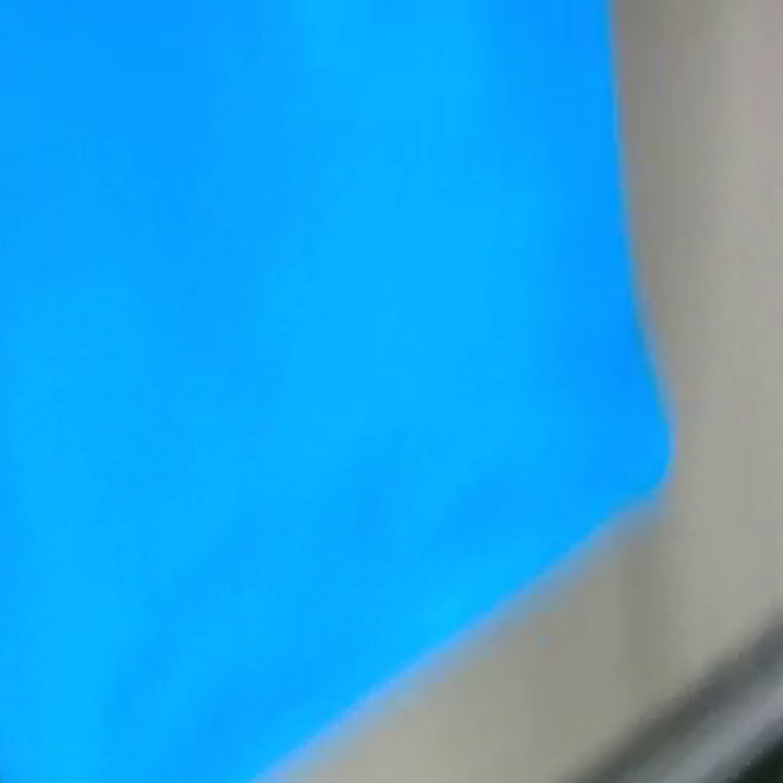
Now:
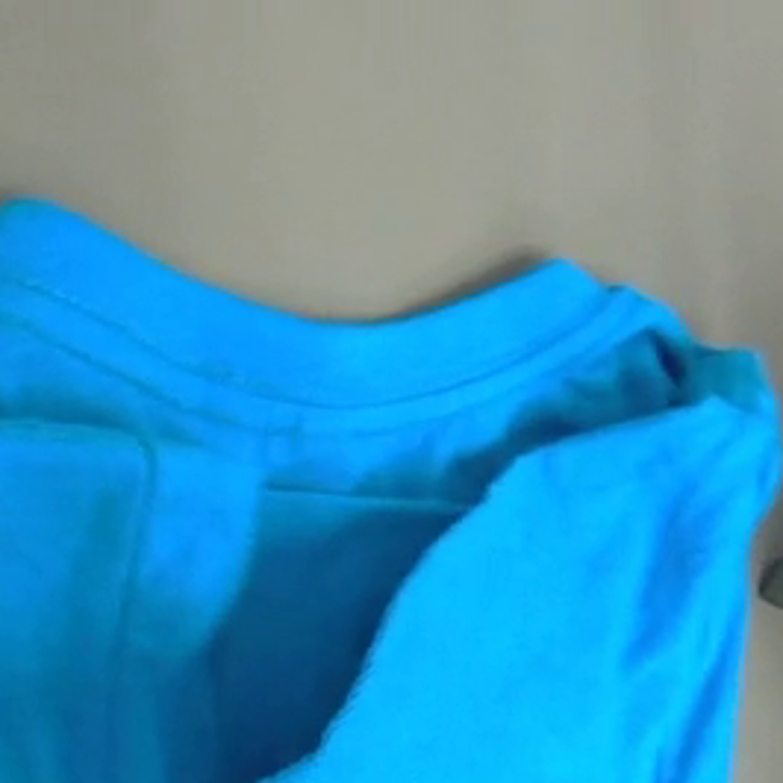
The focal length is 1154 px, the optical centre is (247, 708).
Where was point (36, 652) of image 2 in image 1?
out of view
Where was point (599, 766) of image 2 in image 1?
out of view
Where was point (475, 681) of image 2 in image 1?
out of view
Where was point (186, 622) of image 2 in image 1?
out of view
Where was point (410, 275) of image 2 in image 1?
out of view
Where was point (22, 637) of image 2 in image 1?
out of view
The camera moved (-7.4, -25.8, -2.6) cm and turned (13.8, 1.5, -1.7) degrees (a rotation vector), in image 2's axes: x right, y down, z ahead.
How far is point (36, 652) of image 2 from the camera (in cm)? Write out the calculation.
Same point in image 1: out of view, so can't triangulate
Depth by eye ≈ 17.3 cm
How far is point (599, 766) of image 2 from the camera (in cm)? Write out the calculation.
Same point in image 1: out of view, so can't triangulate
Depth by eye ≈ 26.3 cm
